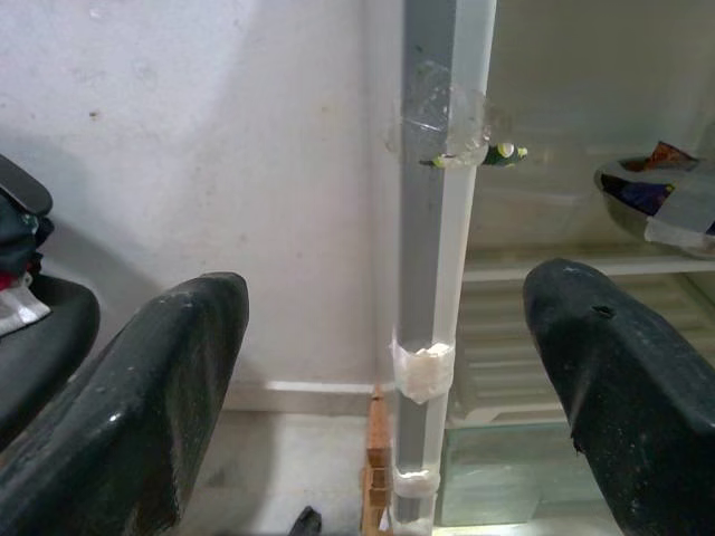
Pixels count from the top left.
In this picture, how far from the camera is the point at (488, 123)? The camera is 18.7 cm from the point at (488, 123).
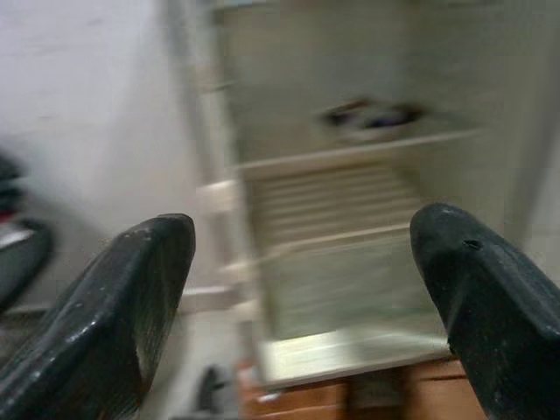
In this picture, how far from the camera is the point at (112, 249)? The camera is 7.0 cm from the point at (112, 249).
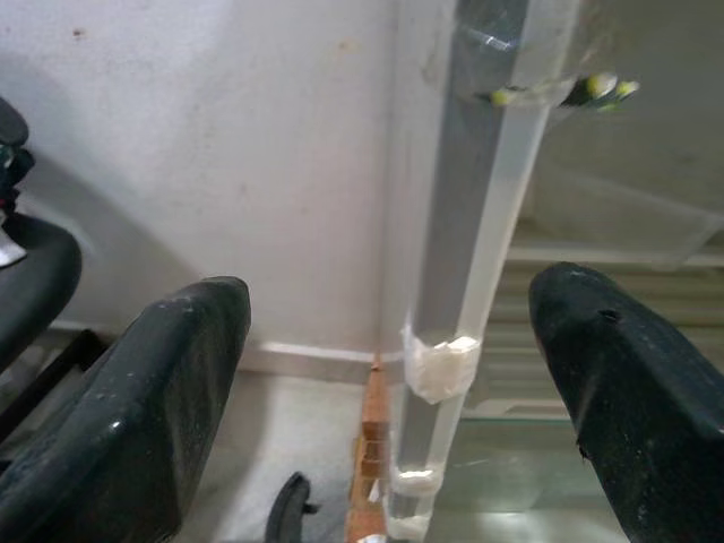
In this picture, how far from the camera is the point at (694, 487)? The camera is 5.7 cm from the point at (694, 487).
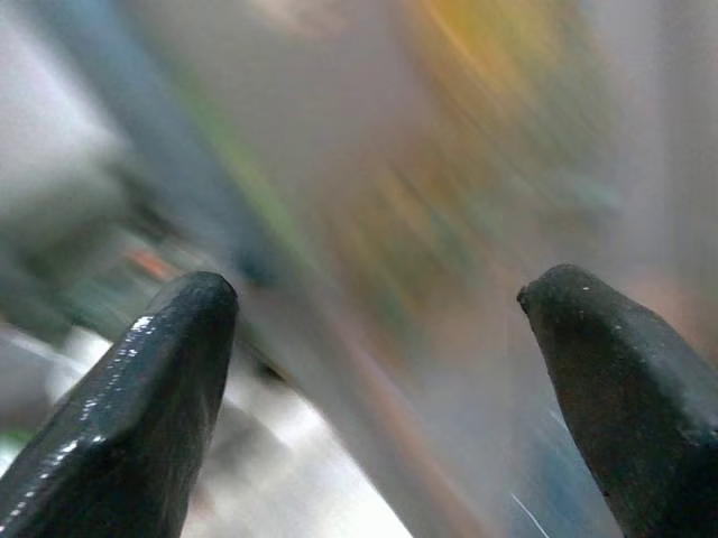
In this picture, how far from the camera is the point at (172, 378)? The camera is 6.6 cm from the point at (172, 378).
